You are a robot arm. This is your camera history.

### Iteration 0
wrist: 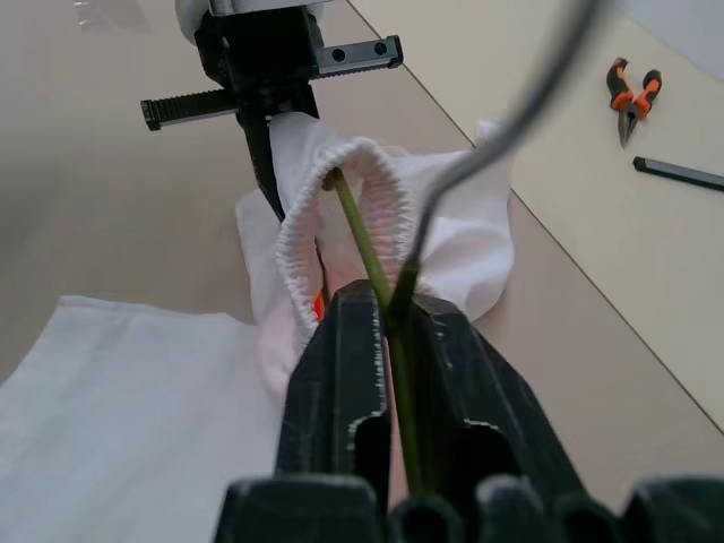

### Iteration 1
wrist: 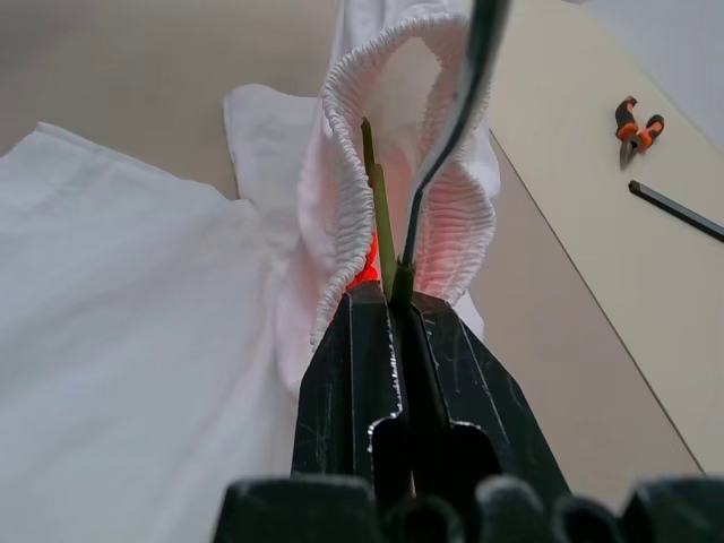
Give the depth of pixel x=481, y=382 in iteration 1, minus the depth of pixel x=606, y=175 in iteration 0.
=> -32.0 centimetres
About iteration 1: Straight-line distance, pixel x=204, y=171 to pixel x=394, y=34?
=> approximately 21.8 centimetres
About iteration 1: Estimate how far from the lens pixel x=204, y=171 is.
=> approximately 29.1 centimetres
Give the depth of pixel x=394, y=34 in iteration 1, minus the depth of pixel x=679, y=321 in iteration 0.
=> -20.7 centimetres
